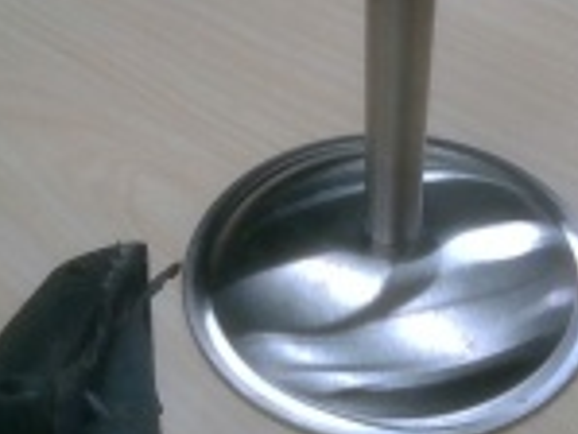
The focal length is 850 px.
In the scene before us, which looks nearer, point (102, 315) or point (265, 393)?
point (102, 315)

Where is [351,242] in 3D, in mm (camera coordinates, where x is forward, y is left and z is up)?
(303, -22, -9)

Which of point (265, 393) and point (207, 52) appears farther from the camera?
point (207, 52)

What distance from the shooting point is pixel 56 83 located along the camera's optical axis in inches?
15.31

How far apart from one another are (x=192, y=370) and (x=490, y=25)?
23.5 cm

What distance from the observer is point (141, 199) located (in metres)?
0.333

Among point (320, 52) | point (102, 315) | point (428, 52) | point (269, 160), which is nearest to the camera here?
point (102, 315)

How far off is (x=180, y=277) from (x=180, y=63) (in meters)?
0.131

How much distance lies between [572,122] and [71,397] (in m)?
0.321

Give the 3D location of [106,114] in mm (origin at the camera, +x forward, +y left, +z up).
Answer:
(371, 79, 45)

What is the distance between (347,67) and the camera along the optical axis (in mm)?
389

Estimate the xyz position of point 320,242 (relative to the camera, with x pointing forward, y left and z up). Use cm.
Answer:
(30.3, -1.1, -0.9)

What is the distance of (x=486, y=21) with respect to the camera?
41.1cm

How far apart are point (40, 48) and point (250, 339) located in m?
0.208

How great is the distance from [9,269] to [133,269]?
9.13 inches

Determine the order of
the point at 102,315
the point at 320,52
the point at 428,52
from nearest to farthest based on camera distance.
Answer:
1. the point at 102,315
2. the point at 428,52
3. the point at 320,52

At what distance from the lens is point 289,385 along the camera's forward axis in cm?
26.4

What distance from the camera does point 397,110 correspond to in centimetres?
26.2

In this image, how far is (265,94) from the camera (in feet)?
1.237

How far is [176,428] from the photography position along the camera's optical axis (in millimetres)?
261

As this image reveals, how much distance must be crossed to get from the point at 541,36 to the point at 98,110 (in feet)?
0.685

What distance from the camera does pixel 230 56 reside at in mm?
398

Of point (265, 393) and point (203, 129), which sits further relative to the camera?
point (203, 129)
